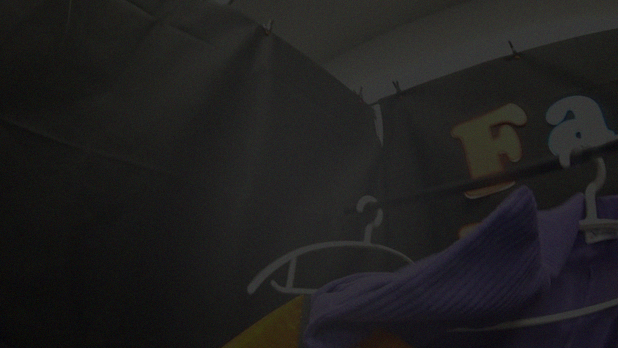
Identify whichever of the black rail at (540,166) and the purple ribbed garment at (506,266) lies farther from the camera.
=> As for the black rail at (540,166) and the purple ribbed garment at (506,266), the farther away is the black rail.
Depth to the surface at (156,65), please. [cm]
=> Looking through the camera, the surface at (156,65) is about 46.7 cm away.
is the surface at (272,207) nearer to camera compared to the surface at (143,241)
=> No
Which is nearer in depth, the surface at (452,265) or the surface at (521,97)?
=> In this photo, of the surface at (452,265) and the surface at (521,97), the one closer to the camera is the surface at (452,265).
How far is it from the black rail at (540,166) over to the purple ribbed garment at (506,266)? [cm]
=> From the black rail at (540,166) to the purple ribbed garment at (506,266) it is 18.3 cm.
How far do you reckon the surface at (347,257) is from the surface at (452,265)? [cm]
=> Going straight from the surface at (347,257) to the surface at (452,265) covers 68.9 cm.
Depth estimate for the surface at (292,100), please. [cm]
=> In camera coordinates, the surface at (292,100) has a depth of 76.6 cm.
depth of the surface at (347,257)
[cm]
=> From the viewpoint of this photo, the surface at (347,257) is 73.6 cm away.
